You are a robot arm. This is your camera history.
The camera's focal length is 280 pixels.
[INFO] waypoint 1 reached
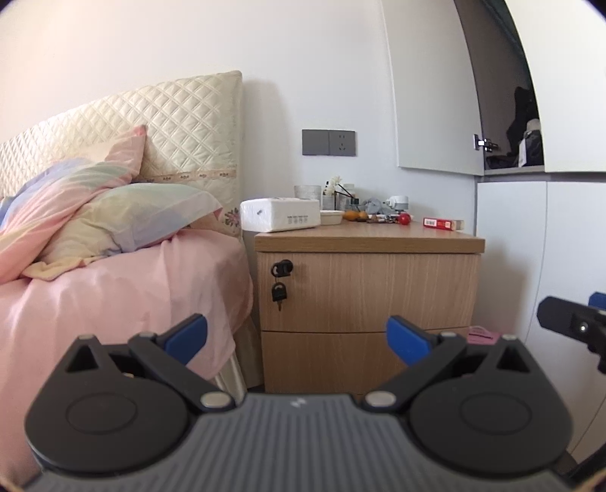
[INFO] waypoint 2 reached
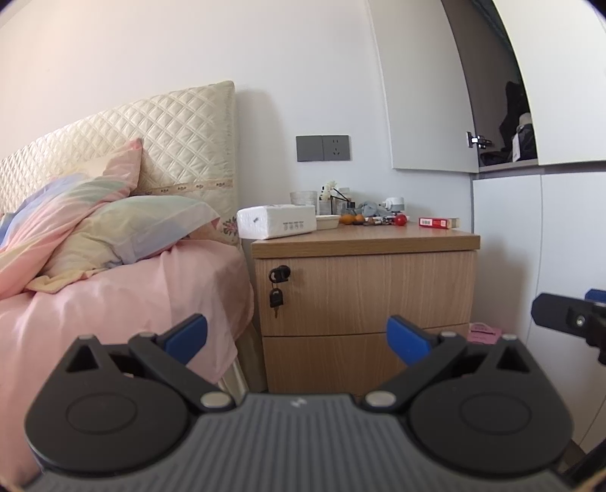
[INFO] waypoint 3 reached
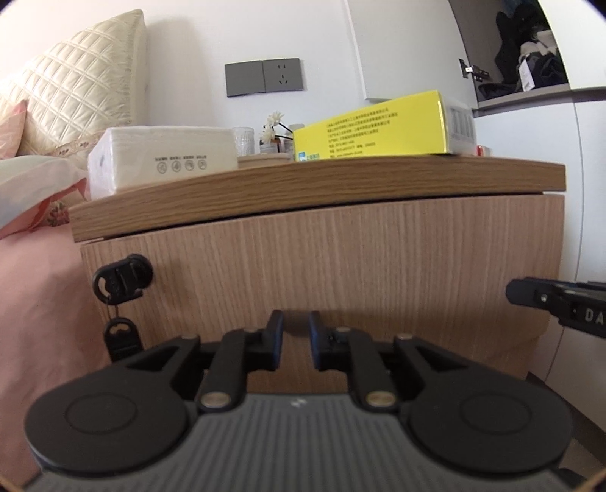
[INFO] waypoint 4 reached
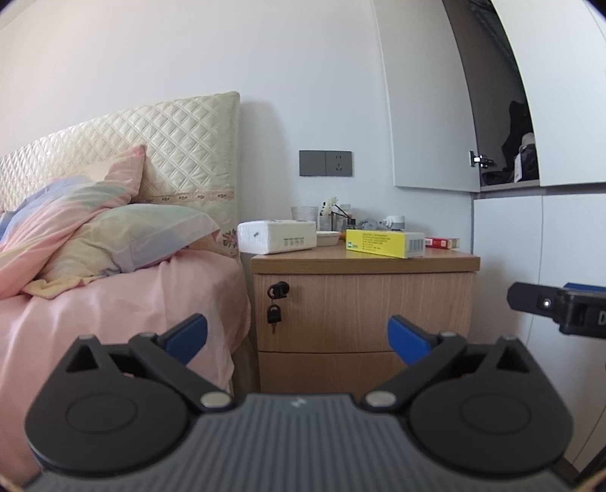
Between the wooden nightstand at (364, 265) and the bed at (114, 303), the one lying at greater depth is the wooden nightstand.
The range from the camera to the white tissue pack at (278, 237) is 0.507 m.
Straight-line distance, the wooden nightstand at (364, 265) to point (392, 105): 0.700 m.
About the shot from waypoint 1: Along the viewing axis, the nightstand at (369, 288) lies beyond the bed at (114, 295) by 0.224 m.
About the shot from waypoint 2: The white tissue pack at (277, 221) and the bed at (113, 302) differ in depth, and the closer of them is the bed.
